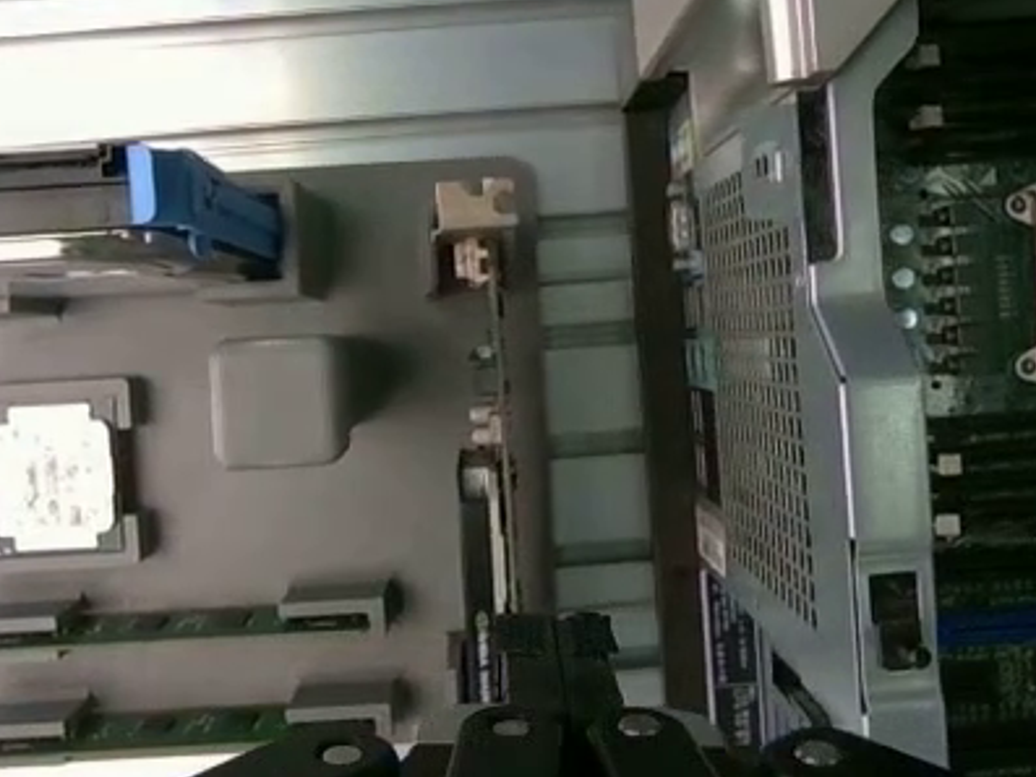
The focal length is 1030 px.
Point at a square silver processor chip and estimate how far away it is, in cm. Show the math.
Pixel: (53, 486)
Endpoints: (50, 405), (50, 551)
Size in the image = 551 - 405 = 146 px
Physical size ≈ 5.0 cm
Depth = focal length × physical size / size in the image = 1030 × 5.0 / 146 = 35.3 cm
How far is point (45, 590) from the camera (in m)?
0.363
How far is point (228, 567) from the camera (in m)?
0.364
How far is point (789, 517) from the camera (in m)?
0.247
